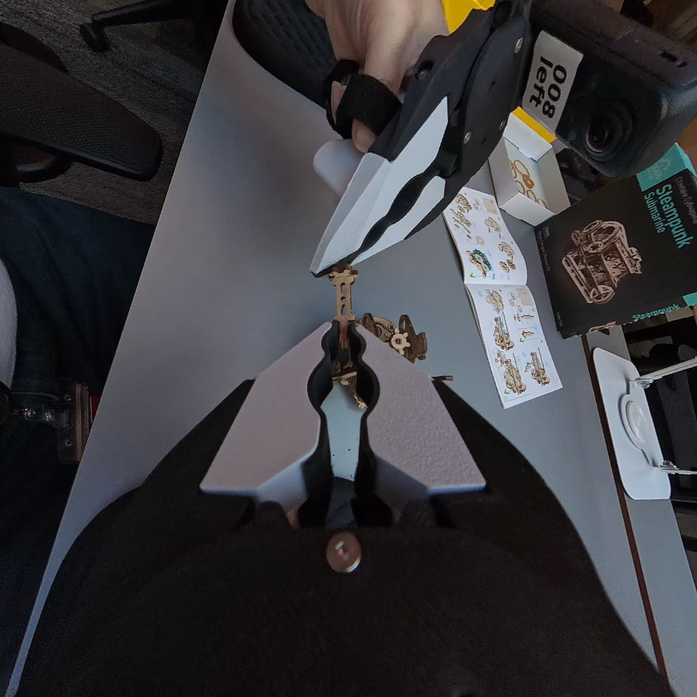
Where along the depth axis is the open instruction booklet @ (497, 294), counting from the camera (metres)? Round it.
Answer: The open instruction booklet @ (497, 294) sits about 0.38 meters away.
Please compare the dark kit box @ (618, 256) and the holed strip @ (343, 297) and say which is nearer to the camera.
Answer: the holed strip
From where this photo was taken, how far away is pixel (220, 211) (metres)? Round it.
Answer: That's 0.23 meters.
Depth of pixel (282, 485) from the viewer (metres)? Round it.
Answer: The camera is 0.07 meters from pixel (282, 485).
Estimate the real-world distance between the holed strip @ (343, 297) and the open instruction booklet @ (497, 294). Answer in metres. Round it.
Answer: roughly 0.30 meters
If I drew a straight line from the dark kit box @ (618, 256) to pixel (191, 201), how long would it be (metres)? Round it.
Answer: That's roughly 0.50 meters.
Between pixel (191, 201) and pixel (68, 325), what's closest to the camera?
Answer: That's pixel (191, 201).
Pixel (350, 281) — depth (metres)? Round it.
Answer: It's roughly 0.16 meters from the lens.
